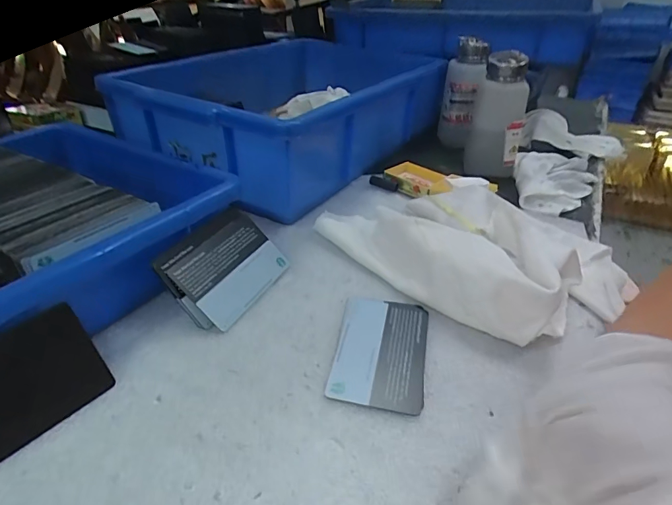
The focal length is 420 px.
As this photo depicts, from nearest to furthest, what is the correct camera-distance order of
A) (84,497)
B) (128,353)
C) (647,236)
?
(84,497) → (128,353) → (647,236)

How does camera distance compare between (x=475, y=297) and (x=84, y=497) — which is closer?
(x=84, y=497)

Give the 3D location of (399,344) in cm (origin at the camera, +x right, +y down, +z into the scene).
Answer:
(4.0, 5.8, 26.9)

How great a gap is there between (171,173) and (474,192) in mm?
256

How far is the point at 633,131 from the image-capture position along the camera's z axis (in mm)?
2228

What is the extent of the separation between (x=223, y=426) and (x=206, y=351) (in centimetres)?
5.5

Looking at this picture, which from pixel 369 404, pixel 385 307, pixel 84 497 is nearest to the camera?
pixel 84 497

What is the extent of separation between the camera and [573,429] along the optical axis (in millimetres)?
168

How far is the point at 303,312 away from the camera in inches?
11.66

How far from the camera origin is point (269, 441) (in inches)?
8.47

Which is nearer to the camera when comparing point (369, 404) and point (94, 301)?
point (369, 404)

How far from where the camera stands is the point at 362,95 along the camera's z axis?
393 mm

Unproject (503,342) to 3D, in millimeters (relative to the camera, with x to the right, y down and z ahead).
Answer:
(107, 57, 269)

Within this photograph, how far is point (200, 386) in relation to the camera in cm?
24.0

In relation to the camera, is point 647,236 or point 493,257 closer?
point 493,257

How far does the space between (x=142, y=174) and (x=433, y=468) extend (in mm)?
332

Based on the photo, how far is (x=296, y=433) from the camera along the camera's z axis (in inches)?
8.59

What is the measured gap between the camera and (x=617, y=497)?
14.7 centimetres

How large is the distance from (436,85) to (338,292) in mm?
349

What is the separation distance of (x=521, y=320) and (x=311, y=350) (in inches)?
5.23

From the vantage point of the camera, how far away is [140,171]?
1.248ft

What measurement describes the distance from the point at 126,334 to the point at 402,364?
0.176m

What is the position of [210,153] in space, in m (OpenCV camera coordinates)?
(-0.115, -0.091, 0.388)
